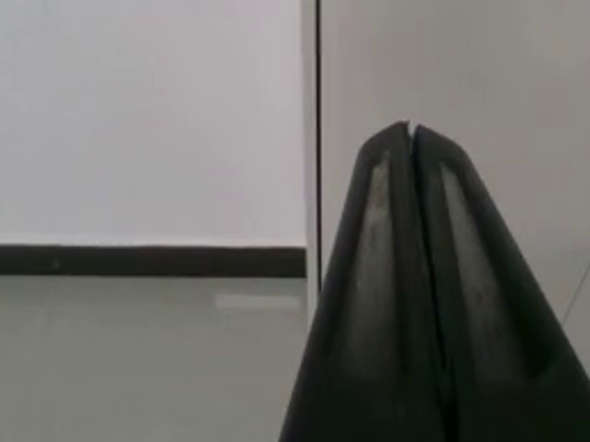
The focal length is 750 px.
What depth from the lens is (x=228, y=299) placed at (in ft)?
3.611

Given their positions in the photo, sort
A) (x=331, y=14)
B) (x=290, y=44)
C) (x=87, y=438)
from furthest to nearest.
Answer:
(x=87, y=438) → (x=290, y=44) → (x=331, y=14)

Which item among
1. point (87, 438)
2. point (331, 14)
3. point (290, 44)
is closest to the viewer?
point (331, 14)

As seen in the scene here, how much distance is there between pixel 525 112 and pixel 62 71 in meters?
0.545

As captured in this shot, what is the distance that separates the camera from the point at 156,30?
0.795 m

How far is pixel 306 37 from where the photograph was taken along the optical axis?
44.7cm

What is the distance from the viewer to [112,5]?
77.3cm

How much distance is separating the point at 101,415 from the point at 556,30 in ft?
2.576

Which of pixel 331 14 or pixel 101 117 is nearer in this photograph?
pixel 331 14

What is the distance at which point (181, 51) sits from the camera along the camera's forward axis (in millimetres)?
815

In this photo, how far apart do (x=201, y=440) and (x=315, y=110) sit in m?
0.622

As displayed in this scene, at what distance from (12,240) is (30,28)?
0.379 metres

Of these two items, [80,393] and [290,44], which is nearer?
[290,44]

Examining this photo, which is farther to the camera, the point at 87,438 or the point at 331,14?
the point at 87,438

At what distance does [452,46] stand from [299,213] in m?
0.571

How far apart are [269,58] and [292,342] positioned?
0.422 meters

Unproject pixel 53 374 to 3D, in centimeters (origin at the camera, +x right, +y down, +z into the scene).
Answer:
(-32.1, 20.4, 104.3)

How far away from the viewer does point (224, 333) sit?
3.510 ft

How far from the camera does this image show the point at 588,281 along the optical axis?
0.668 meters

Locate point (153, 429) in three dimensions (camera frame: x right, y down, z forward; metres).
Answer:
(-0.178, 0.266, 0.993)

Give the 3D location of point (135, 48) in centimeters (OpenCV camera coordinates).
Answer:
(-17.0, -18.7, 81.5)

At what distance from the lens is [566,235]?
61.5 cm

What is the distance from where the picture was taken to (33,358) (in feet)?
3.472
